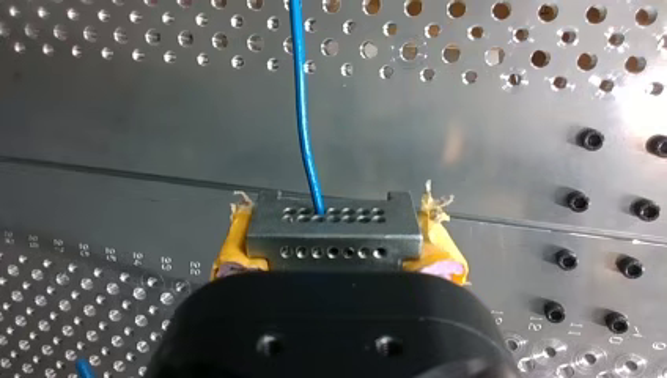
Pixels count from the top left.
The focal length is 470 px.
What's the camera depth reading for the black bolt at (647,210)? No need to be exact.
22 centimetres
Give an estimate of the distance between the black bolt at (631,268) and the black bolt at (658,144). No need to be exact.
6 centimetres
